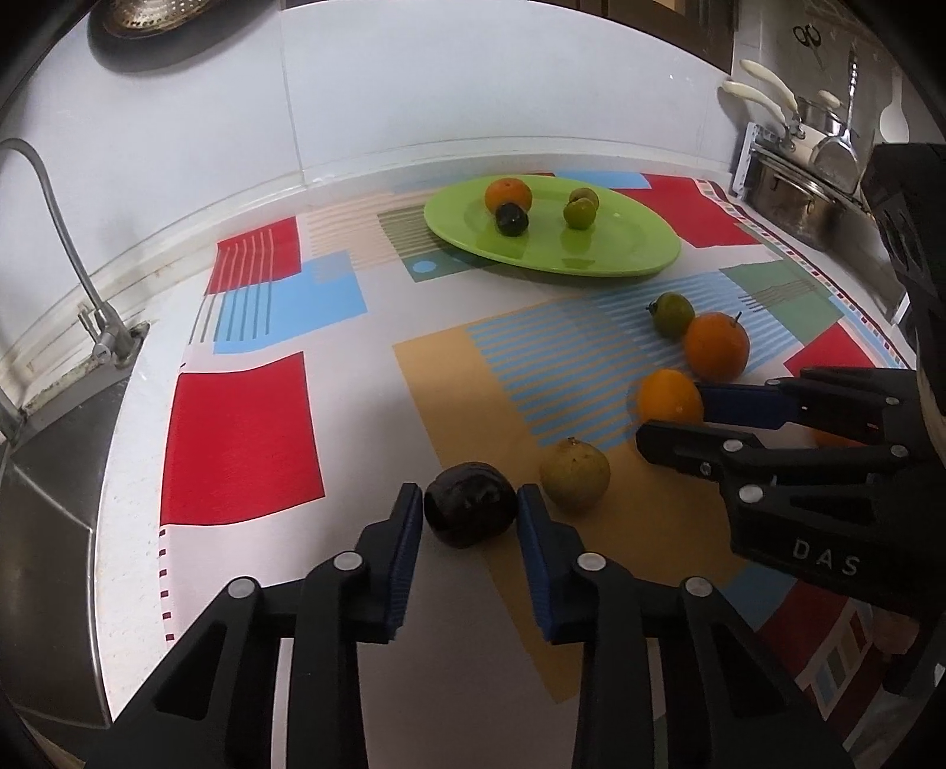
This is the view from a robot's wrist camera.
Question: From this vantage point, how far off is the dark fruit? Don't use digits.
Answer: Four inches.

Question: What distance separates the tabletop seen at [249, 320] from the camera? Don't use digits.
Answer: Eight inches.

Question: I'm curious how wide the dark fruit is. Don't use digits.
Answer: One inch.

